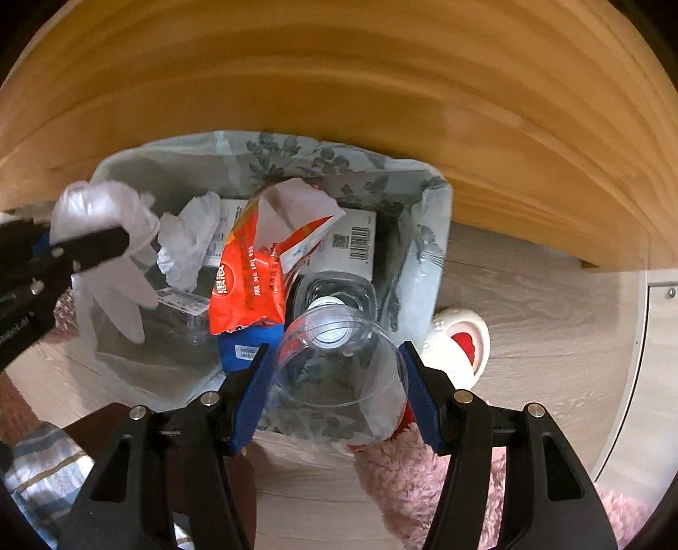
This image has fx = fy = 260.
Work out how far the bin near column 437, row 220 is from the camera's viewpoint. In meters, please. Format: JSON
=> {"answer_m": 0.148}
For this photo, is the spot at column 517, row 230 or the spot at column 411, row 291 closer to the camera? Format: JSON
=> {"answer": "spot at column 411, row 291"}
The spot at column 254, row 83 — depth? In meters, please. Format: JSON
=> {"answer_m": 0.099}
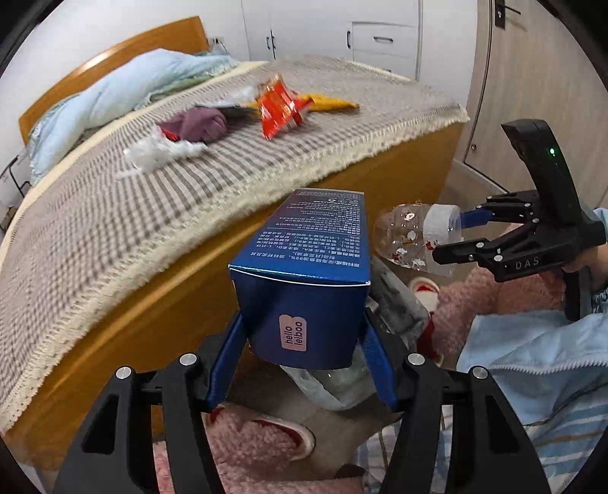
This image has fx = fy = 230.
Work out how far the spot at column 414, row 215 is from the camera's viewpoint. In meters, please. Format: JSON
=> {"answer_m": 0.204}
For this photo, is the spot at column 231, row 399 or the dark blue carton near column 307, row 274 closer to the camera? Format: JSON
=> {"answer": "dark blue carton near column 307, row 274"}
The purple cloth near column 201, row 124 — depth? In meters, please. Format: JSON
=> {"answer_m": 0.284}
